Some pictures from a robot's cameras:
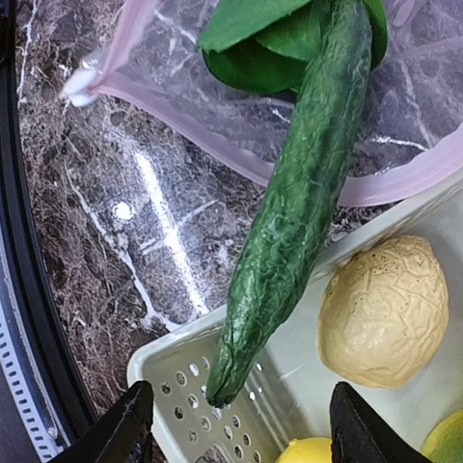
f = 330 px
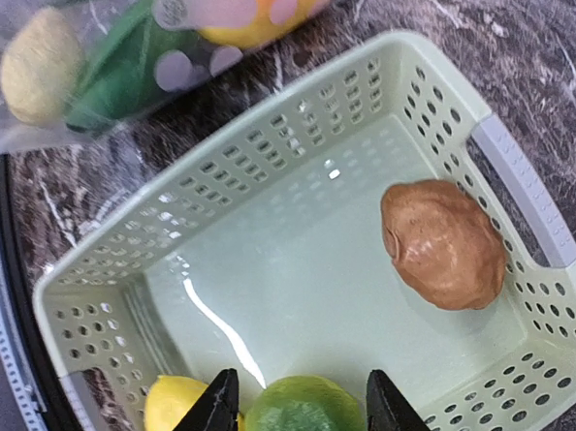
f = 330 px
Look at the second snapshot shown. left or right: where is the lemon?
left
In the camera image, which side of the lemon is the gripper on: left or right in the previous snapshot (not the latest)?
left
